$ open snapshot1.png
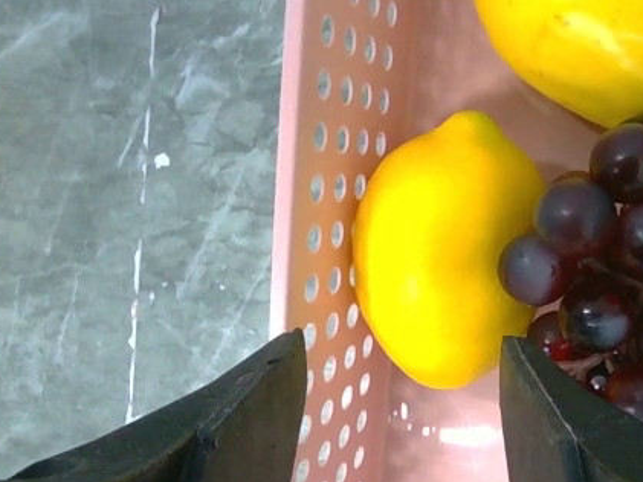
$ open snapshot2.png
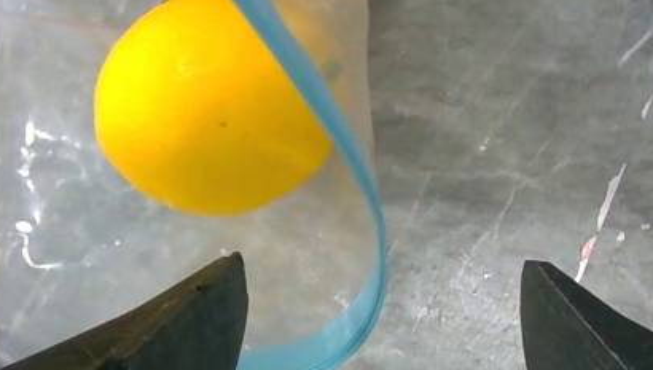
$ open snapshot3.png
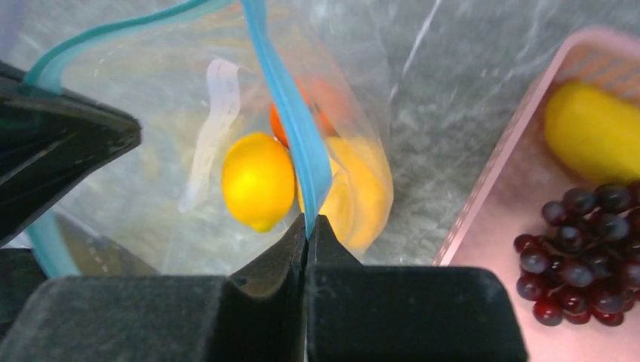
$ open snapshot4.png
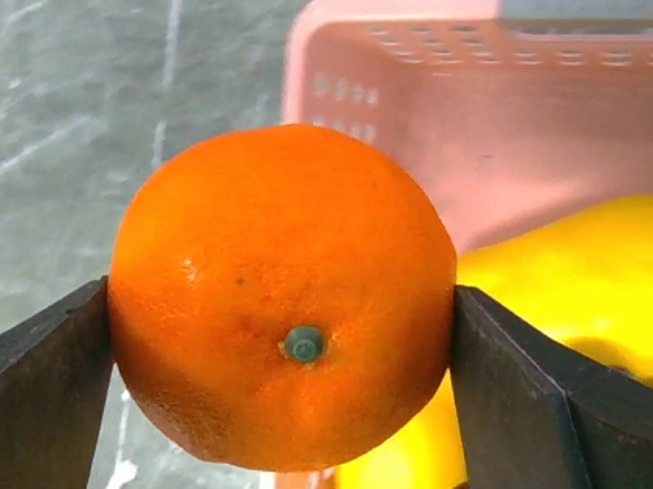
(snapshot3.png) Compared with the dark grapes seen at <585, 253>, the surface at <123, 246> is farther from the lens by 17.0 cm.
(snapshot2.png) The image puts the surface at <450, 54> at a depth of 25.6 cm.
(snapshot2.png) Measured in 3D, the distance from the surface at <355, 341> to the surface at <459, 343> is 4.4 cm.
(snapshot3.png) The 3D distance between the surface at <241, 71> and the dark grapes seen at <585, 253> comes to 36.3 cm.
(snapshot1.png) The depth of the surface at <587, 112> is 19.1 cm.
